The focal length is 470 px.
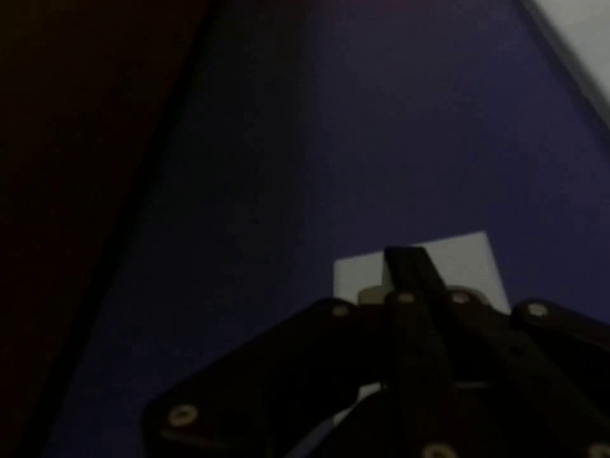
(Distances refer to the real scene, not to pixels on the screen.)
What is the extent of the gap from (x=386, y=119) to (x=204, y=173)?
13.5 cm

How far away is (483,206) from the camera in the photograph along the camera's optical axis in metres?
0.241

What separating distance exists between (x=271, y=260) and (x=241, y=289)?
23mm

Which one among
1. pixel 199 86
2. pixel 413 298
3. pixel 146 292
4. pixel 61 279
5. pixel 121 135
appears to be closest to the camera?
pixel 413 298

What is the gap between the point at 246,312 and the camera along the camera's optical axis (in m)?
0.249

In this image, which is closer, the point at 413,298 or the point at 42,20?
the point at 413,298

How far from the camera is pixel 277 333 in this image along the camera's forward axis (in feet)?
0.364

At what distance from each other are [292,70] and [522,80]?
187mm

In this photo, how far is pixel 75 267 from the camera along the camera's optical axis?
0.275 meters

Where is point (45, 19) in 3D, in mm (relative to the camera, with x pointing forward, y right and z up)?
(284, -155, 125)

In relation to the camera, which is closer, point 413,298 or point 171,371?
point 413,298

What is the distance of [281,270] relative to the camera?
0.260 meters

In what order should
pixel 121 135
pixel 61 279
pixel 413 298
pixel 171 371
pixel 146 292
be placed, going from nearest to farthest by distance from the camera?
pixel 413 298 → pixel 171 371 → pixel 61 279 → pixel 146 292 → pixel 121 135

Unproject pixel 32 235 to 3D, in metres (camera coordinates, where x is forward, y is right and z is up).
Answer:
(0.250, -0.143, -0.004)

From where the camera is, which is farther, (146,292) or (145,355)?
(146,292)

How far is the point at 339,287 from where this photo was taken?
0.238 metres

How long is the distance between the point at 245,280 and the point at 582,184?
18.3 cm

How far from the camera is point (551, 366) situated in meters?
0.091

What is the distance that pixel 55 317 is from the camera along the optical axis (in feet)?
0.840

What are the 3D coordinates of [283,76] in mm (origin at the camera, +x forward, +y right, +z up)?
(397, -18, 129)

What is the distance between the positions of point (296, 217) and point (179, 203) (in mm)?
96

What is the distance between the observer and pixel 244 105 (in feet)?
1.271

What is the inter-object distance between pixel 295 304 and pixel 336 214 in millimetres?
62
